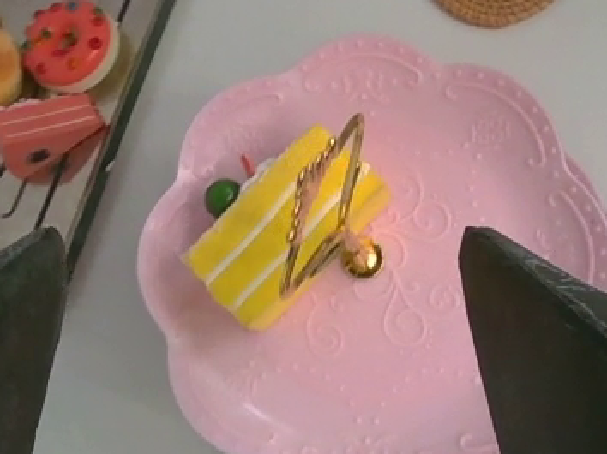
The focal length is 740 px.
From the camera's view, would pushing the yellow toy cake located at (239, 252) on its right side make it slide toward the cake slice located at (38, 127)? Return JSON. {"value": "yes"}
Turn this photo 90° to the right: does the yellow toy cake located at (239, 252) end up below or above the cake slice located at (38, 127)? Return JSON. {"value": "below"}
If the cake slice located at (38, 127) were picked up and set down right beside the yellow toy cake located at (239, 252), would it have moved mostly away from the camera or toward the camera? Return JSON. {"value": "toward the camera"}
